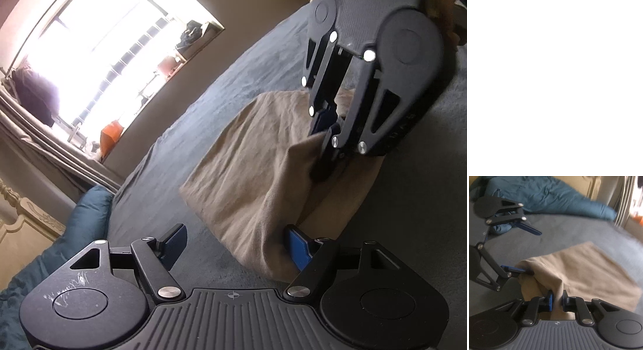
**Question:** How far is the spot at pixel (x=585, y=229) from where the picture was taken? A rough figure will do.
**Answer:** 539 mm

**Question:** Compute the norm of the vector from the spot at pixel (x=621, y=213) to the tan garment at (x=586, y=272). A rough figure will do.
**Answer:** 1419 mm

**Question:** Estimate depth: the tan garment at (x=586, y=272). A rough figure will do.
**Answer:** 234 mm

**Question:** From the camera's point of view, is the spot at pixel (x=573, y=305) more than 160 mm away? (Y/N)
**Answer:** N

